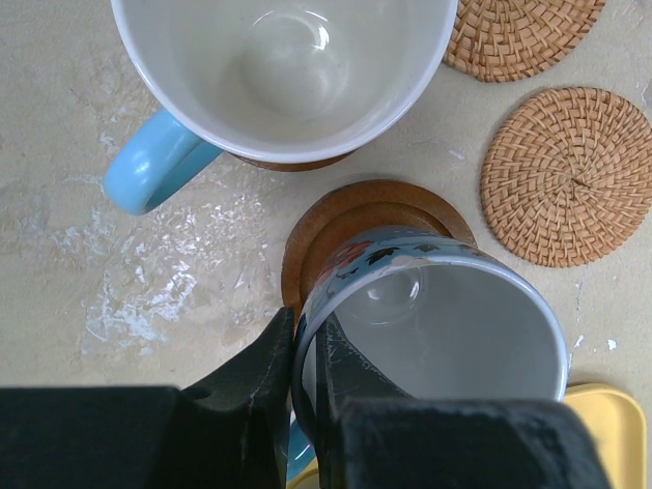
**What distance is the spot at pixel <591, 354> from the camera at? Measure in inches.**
9.7 in

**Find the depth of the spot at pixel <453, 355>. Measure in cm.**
17.1 cm

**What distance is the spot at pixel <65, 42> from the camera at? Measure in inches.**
7.7 in

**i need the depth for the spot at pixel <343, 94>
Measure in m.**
0.198 m

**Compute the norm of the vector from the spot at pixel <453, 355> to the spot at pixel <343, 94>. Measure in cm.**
13.2 cm

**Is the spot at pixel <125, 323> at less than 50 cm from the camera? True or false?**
true

